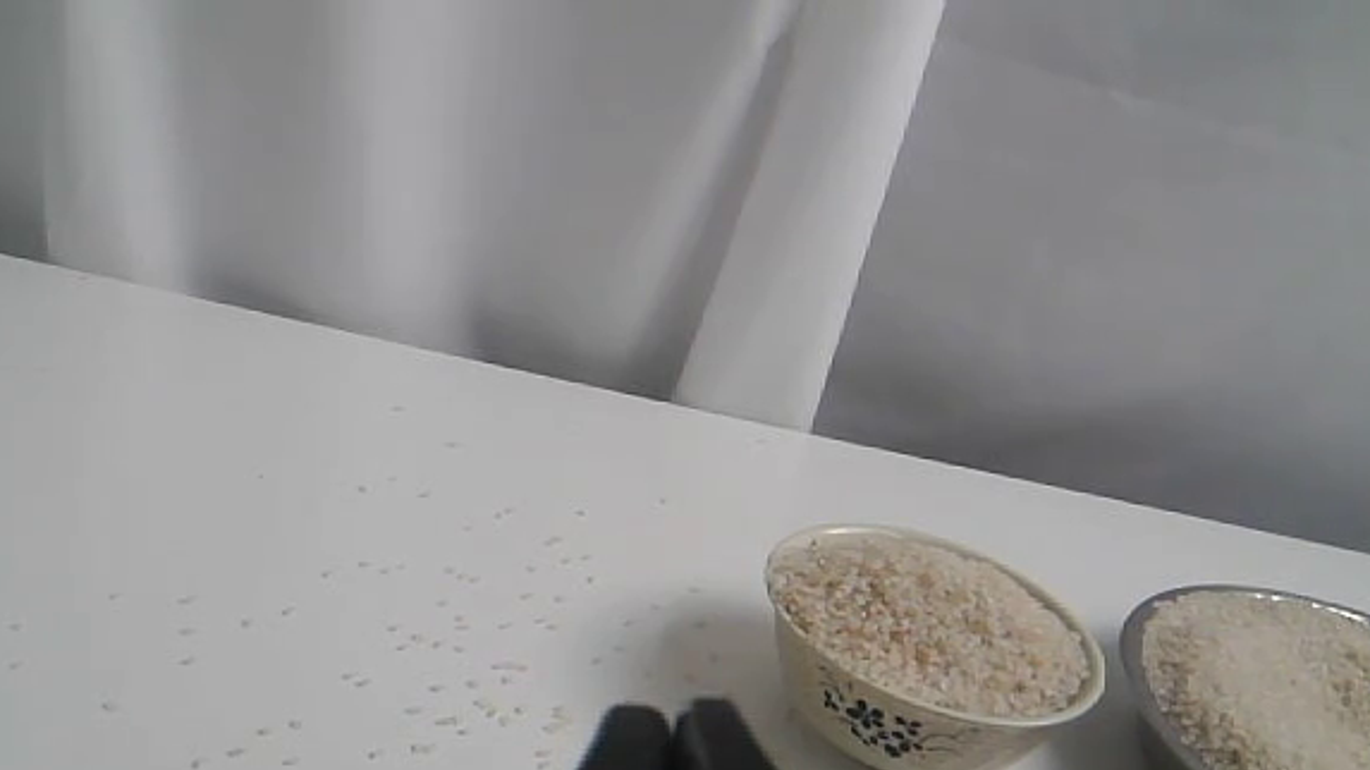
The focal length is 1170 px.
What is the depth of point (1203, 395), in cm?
72.4
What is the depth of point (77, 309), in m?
0.630
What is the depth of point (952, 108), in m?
0.629
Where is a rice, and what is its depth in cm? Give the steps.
Pixel: (933, 622)
Opposite edges: (771, 572), (1086, 677)
Apparent span = sqrt((1086 - 771)^2 + (677 - 572)^2) = 332 px
True span ≈ 11.9 cm
Depth = focal length * true span / apparent span = 1170 * 11.9 / 332 = 41.9 cm
